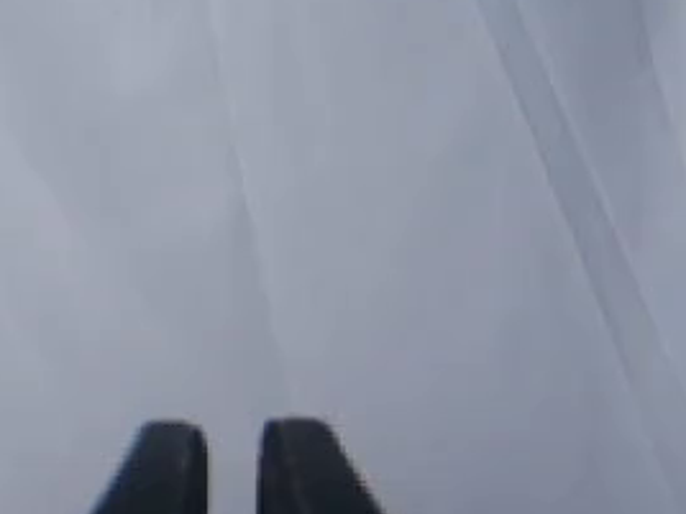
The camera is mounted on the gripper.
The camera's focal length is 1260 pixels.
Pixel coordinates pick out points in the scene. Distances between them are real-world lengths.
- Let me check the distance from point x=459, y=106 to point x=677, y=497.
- 287 millimeters
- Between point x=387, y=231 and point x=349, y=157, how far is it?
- 55 millimeters
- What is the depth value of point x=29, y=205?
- 831 millimeters
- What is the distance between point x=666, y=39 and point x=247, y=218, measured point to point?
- 297 millimeters
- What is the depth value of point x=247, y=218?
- 833 millimeters
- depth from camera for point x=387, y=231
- 836 millimeters
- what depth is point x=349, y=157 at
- 833 millimeters
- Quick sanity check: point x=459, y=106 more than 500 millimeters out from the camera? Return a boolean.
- True
